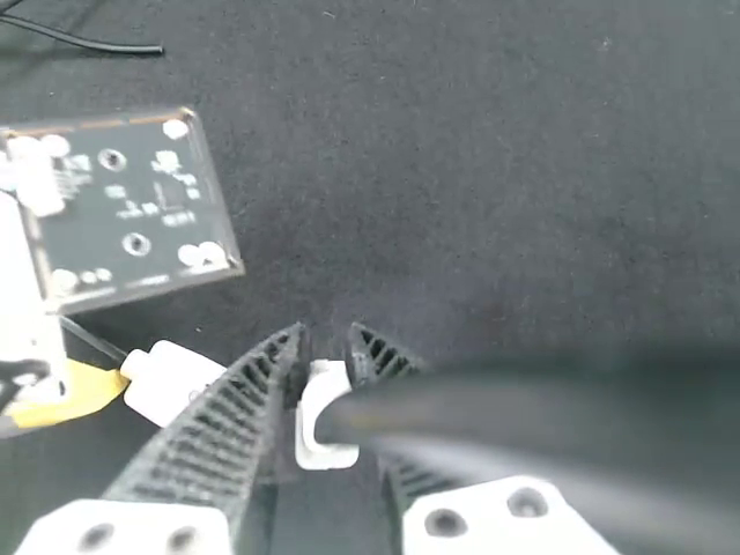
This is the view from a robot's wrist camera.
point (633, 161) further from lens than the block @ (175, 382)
Yes.

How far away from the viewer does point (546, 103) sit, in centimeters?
Around 26.2 cm.

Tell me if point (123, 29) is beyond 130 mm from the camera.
Yes.

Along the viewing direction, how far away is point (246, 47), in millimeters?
Around 257 mm.

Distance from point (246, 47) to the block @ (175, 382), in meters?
Around 0.162 m.

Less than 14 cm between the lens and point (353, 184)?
No.

